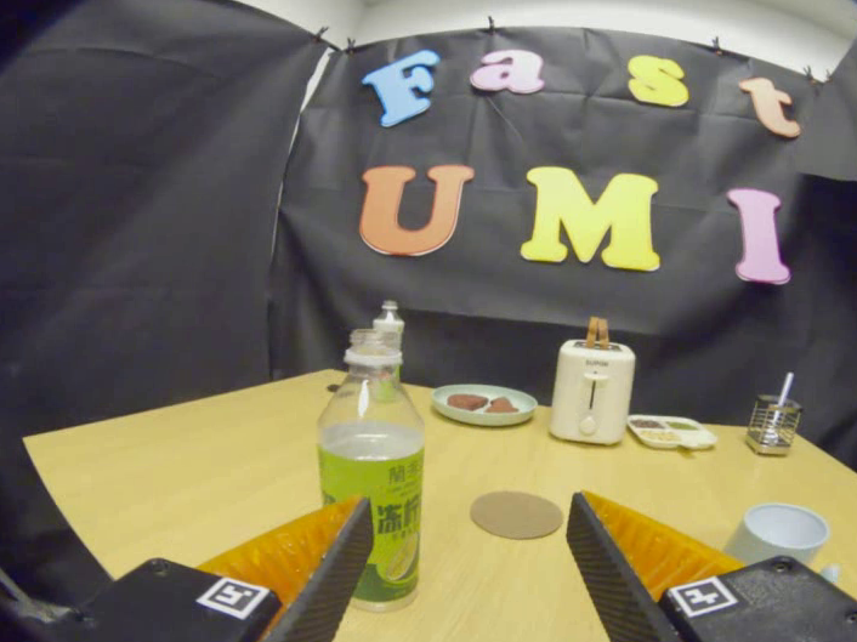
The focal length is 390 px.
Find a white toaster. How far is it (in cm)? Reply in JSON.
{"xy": [595, 371], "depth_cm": 58.4}
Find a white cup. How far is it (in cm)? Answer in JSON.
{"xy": [768, 523], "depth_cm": 18.6}
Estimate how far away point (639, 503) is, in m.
0.381
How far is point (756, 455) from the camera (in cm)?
51.2
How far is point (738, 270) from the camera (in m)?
0.799
